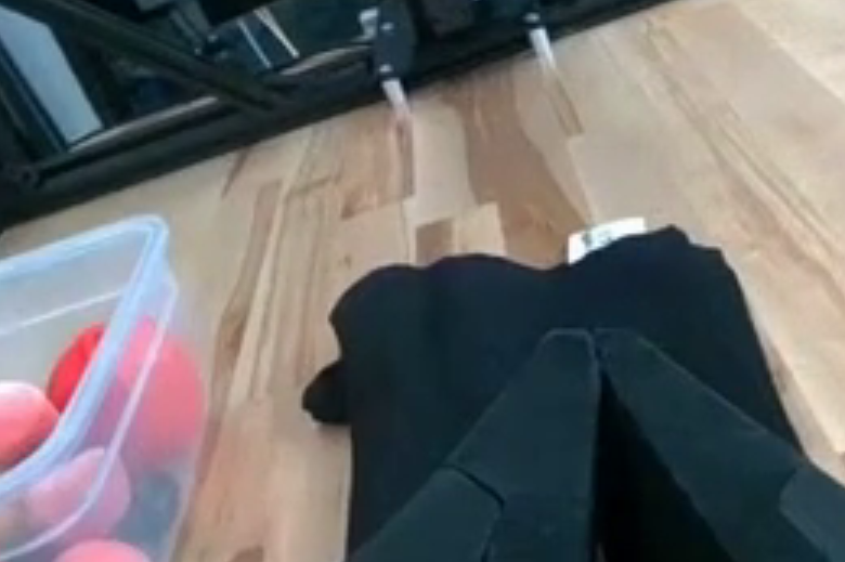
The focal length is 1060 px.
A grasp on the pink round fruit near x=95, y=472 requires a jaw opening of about 1.3 in.
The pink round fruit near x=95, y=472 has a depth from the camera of 12.8 in.
